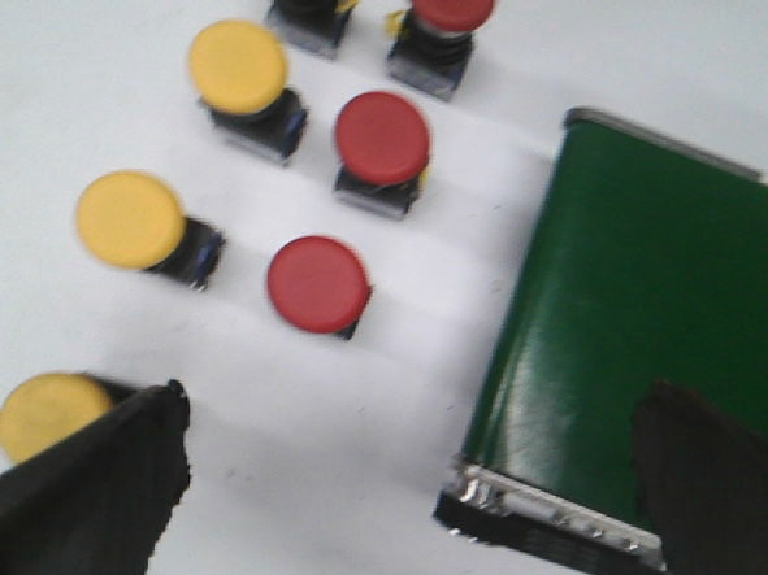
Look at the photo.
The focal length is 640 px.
Prompt: How much more forward travel do the fingers need to be level with the red button at x=382, y=135? Measure in m. Digits only.
Response: 0.156

Prompt: Which side would I find the red button at x=382, y=135 on relative to my fingers, left or right?
Response: left

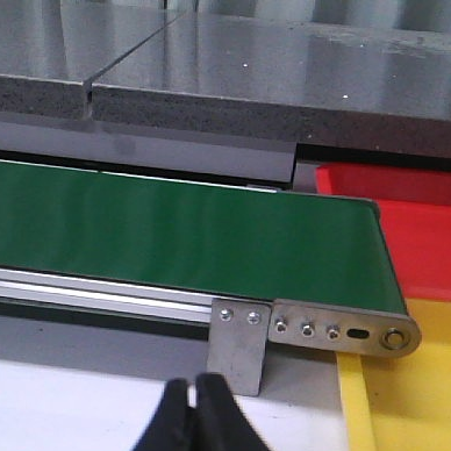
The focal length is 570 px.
Prompt: How much more forward travel do the fingers need to be level with the green conveyor belt? Measure in m. Digits only.
Response: 0.263

Prompt: Which side would I find the green conveyor belt on relative to my fingers, left or right?
Response: left

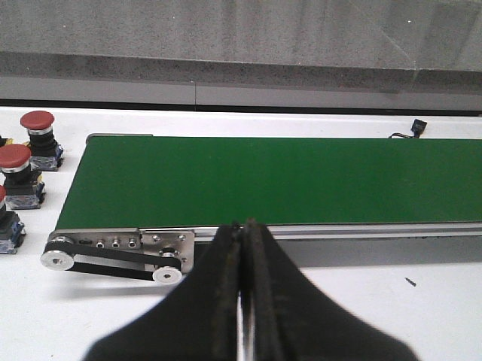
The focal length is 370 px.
Prompt: How much more forward travel do the fingers need to be level with the green conveyor belt? Measure in m. Digits only.
Response: 0.275

Prompt: Which side would I find the green conveyor belt on relative to my fingers, left or right?
Response: left

